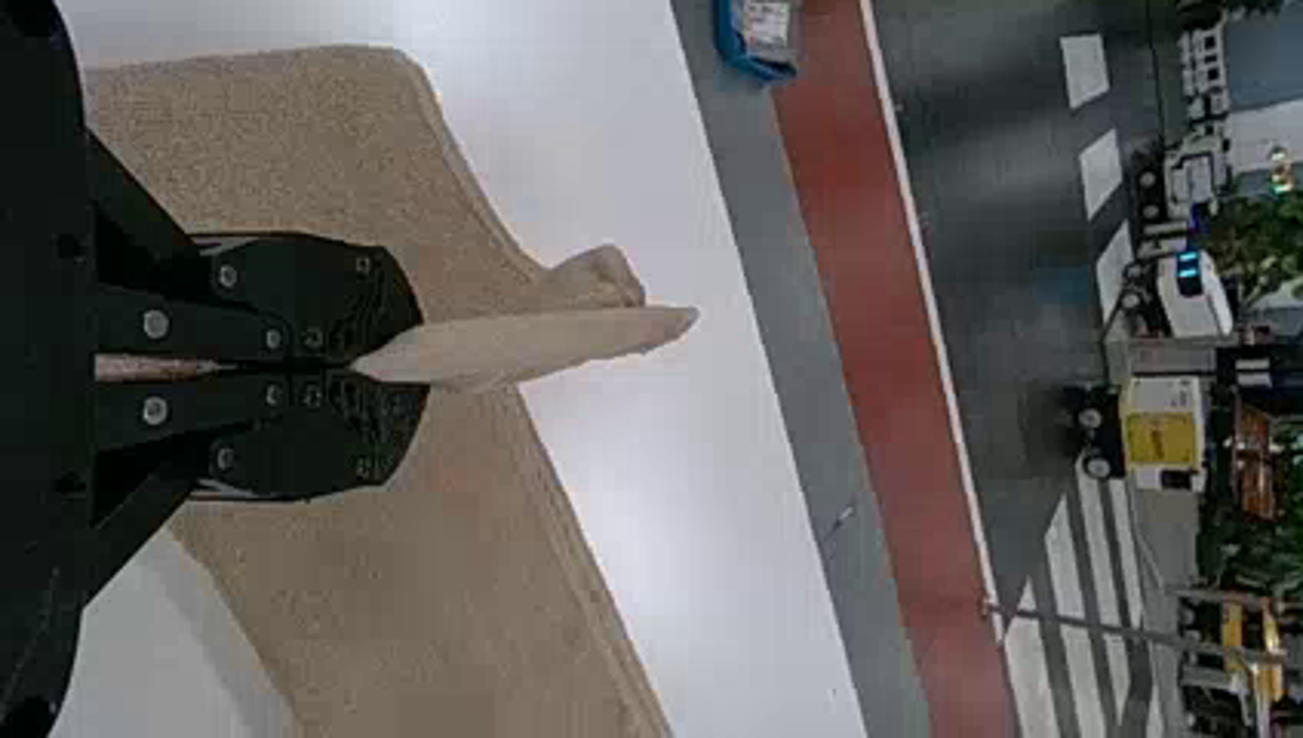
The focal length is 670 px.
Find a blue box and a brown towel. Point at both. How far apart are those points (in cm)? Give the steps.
Blue box: at (748, 63), depth ≈ 192.1 cm
Brown towel: at (431, 585), depth ≈ 33.3 cm
Difference across the image ≈ 106.3 cm
Depth difference = 192.1 - 33.3 = 158.8 cm
Total distance = √(difference across the image² + depth difference²) = √(106.3² + 158.8²) = 191.1 cm
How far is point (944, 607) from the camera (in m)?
2.981
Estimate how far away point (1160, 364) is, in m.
5.448
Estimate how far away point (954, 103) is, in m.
3.369
